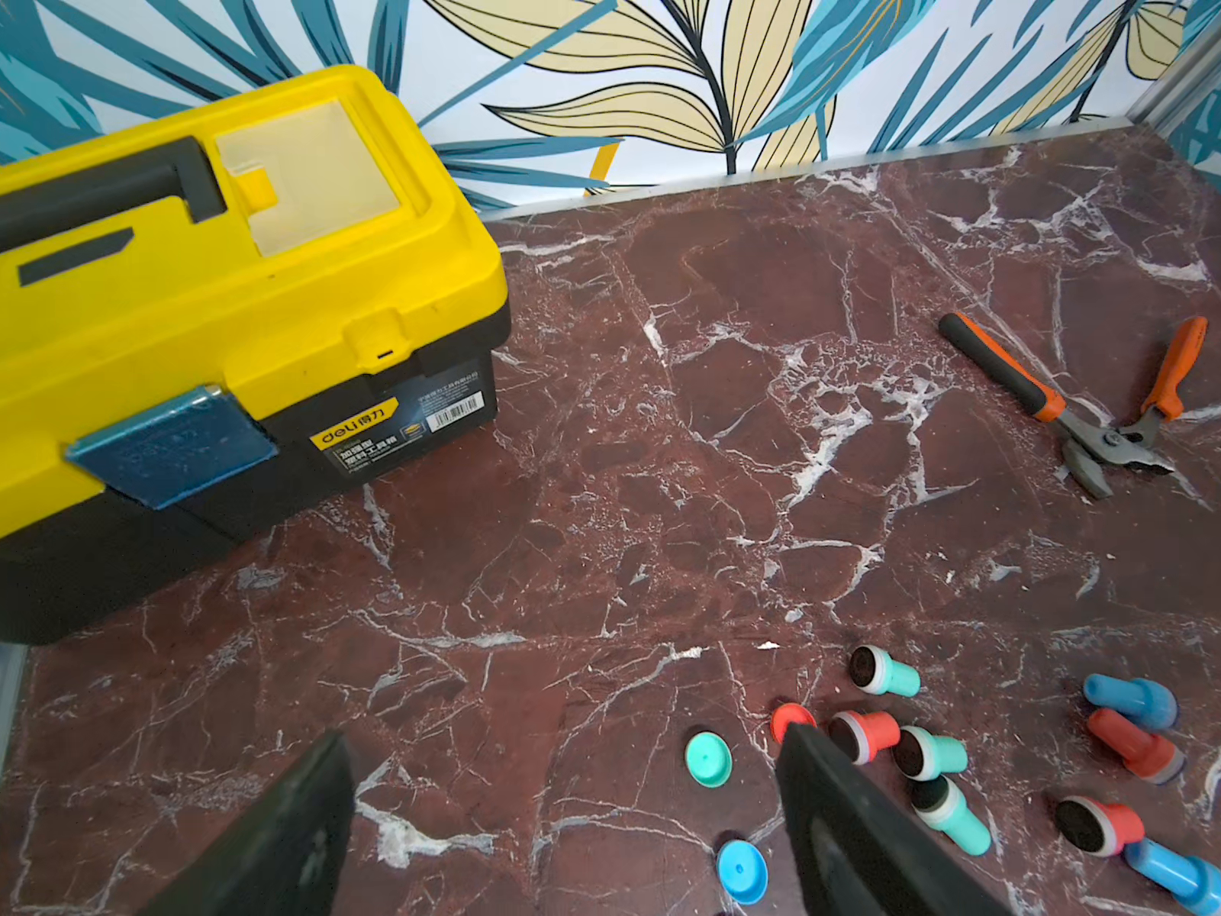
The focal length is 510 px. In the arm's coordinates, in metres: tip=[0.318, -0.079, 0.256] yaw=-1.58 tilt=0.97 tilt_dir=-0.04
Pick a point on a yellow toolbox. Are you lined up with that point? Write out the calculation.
Yellow toolbox: pixel (169, 326)
Going straight down, the gripper lands at: (546, 754)
Offset right in the image ≈ -0.166 m
Offset up in the image ≈ 0.148 m
Image right, in the arm's axes = (cos(yaw), sin(yaw)) = (cos(-1.58), sin(-1.58)) = (-0.009, -1.000)
Image up, in the arm's axes = (-sin(yaw), cos(yaw)) = (1.000, -0.009)
Move = offset right × image right + offset up × image up = -0.166 × (-0.009, -1.000) + 0.148 × (1.000, -0.009) = (0.149, 0.165) m
Goal = tip + move = (0.318, -0.079) + (0.149, 0.165) = (0.467, 0.086) m
Distance to move = √(0.149² + 0.165²) = 0.222 m
Lined up (within 0.02 m)? 0.222 ≥ 0.02, so no
